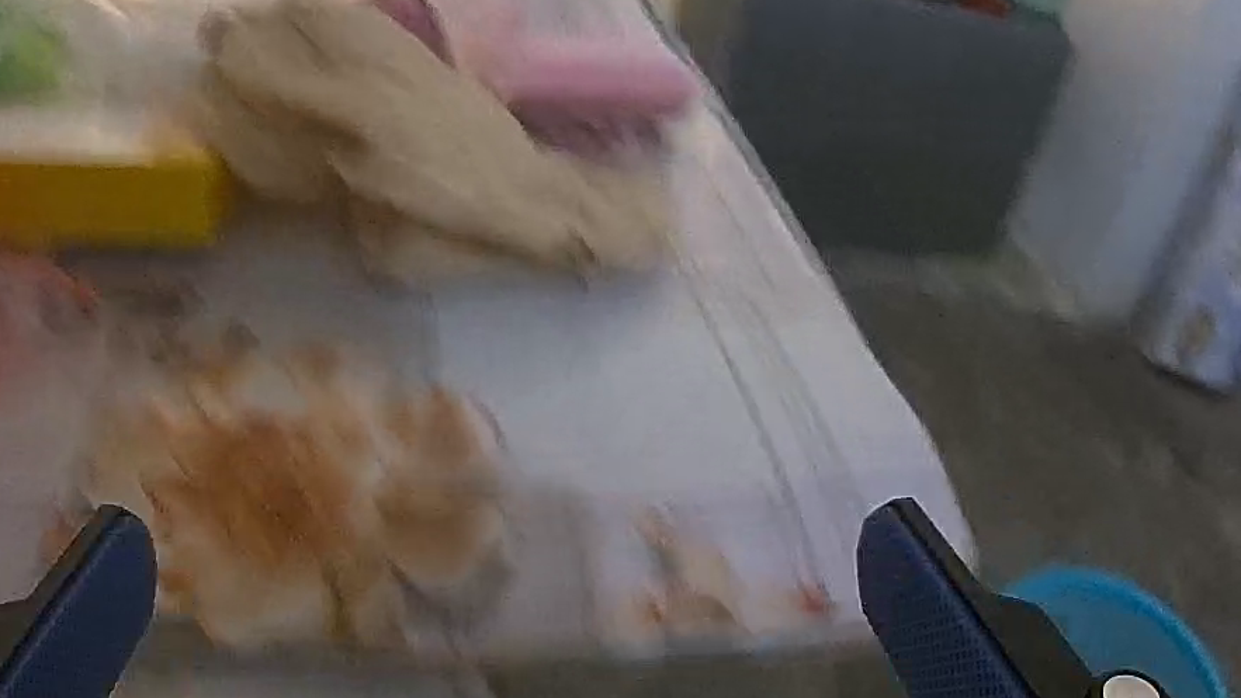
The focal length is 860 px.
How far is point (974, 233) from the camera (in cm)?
121.7
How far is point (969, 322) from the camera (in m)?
1.11
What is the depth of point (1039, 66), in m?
1.04
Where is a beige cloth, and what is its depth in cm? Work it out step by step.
Pixel: (325, 100)
Opposite edges: (204, 38), (605, 273)
Size in the image = √((605 - 204)² + (273 - 38)²) = 465 px
Physical size ≈ 16.7 cm
Depth = focal length · physical size / size in the image = 860 · 16.7 / 465 = 30.9 cm
